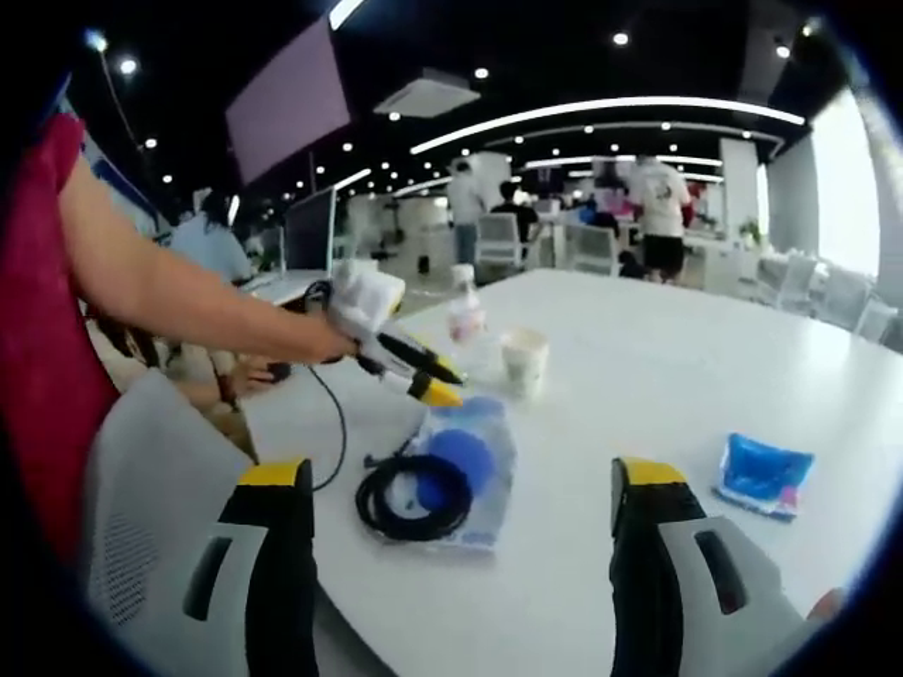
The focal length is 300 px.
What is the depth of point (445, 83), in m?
2.328
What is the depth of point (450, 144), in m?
4.596
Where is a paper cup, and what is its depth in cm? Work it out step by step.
Location: (525, 346)
Edge pixels: (524, 329), (524, 398)
Span in the image = 398 - 329 = 69 px
Actual span ≈ 10.1 cm
Distance = focal length × actual span / span in the image = 300 × 10.1 / 69 = 43.9 cm
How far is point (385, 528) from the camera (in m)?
0.216
